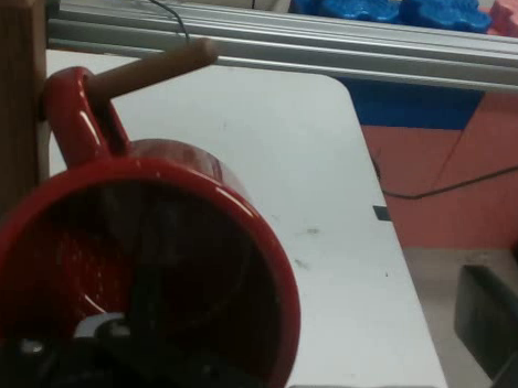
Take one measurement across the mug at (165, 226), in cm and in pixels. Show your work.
Actual size ≈ 7.7 cm
Edge pixels: (8, 214), (275, 236)
Size in the image = √((275 − 8)² + (236 − 214)²) = 268 px
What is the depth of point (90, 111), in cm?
21.3
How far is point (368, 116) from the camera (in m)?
1.104
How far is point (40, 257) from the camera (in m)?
0.249
